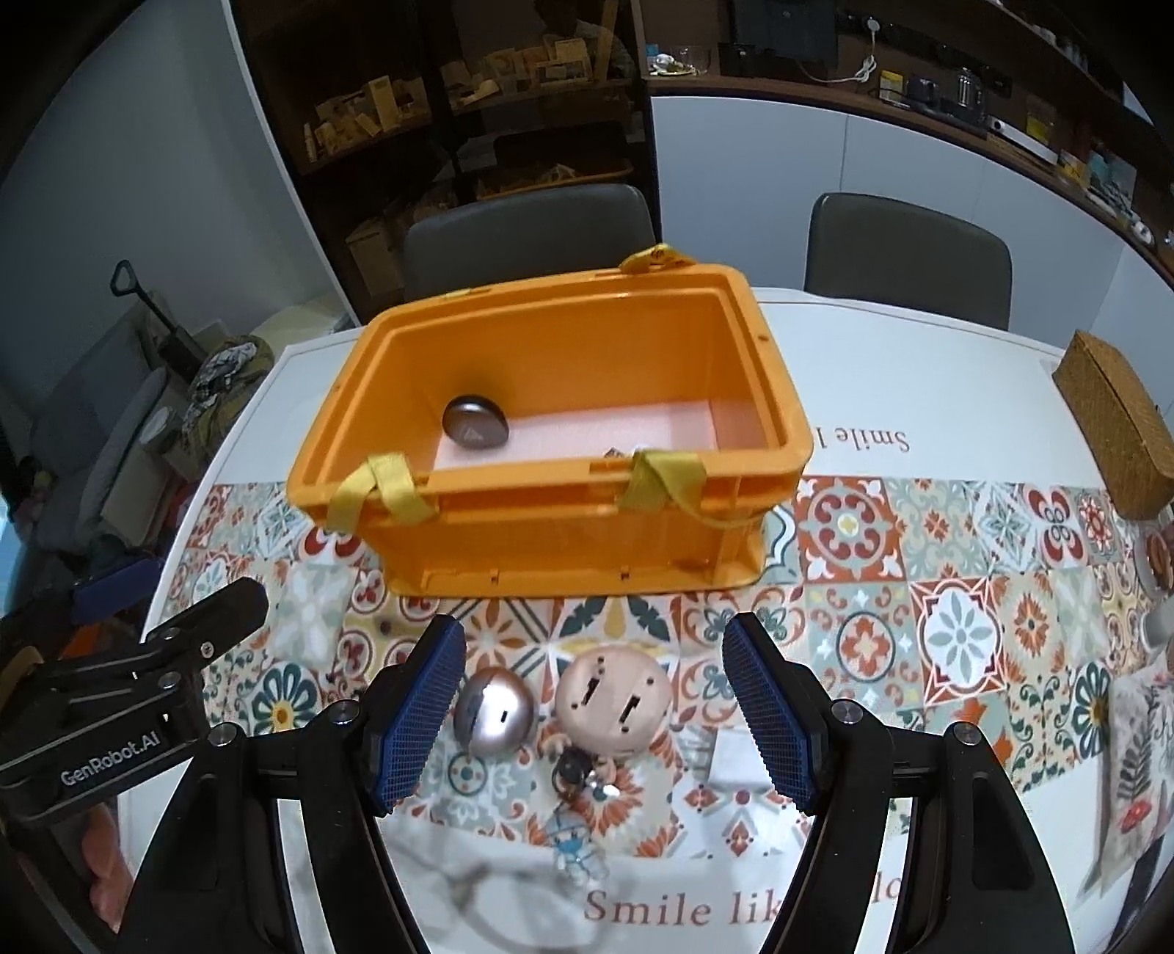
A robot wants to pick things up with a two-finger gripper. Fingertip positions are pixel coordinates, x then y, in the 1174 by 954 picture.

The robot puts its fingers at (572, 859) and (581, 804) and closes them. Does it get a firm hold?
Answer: No

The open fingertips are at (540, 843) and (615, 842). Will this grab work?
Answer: Yes

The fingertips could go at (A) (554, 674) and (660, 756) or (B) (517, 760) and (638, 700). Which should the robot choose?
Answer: A

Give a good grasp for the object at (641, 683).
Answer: [[567, 749], [664, 660]]

